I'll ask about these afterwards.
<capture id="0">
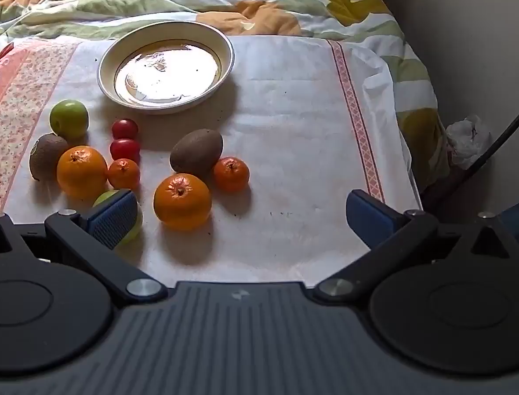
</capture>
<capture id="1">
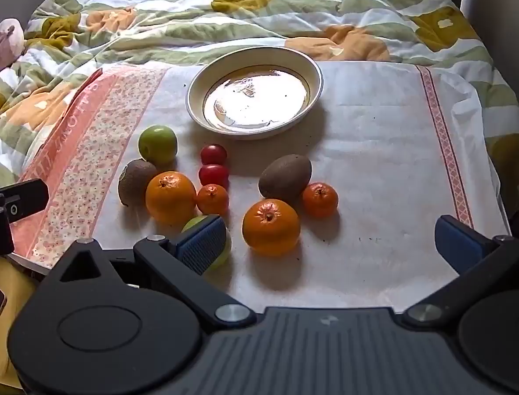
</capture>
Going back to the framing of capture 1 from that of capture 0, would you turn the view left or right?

left

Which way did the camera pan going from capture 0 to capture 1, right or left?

left

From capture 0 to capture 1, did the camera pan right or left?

left

